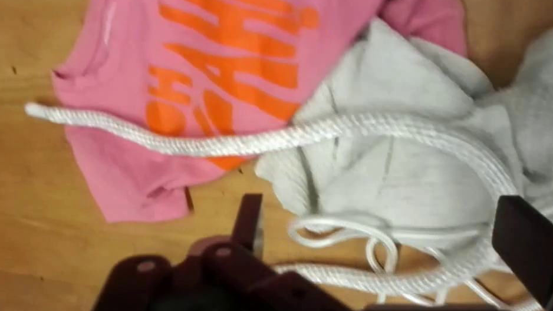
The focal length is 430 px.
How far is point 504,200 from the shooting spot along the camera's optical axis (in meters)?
0.149

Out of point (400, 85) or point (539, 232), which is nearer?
point (539, 232)

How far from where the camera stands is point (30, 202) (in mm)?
465

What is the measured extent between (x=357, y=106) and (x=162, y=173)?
174mm

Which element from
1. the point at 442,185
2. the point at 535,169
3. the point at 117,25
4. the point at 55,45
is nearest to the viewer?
the point at 535,169

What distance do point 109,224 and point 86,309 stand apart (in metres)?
0.128

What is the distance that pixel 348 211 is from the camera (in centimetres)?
30.1

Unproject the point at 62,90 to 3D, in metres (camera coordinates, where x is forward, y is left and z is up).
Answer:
(0.384, 0.185, 0.056)

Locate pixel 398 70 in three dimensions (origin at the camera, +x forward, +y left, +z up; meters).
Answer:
(0.239, -0.068, 0.048)

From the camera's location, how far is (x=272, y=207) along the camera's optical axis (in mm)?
350

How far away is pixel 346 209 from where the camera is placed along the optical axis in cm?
29.9

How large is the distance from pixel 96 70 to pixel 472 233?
1.040ft

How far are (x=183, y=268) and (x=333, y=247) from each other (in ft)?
0.774

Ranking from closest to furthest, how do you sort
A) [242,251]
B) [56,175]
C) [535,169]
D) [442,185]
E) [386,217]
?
[242,251] < [535,169] < [442,185] < [386,217] < [56,175]

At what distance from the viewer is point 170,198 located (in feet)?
1.216

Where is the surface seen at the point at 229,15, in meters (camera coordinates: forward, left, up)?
(0.272, 0.029, 0.088)

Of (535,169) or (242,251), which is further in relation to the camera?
(535,169)

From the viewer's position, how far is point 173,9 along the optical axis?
30.0 centimetres

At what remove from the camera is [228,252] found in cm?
11.6

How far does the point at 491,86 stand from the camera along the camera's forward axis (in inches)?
9.65

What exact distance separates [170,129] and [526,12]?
0.259m

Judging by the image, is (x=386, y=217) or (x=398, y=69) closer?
(x=398, y=69)

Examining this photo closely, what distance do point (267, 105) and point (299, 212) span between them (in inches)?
3.33
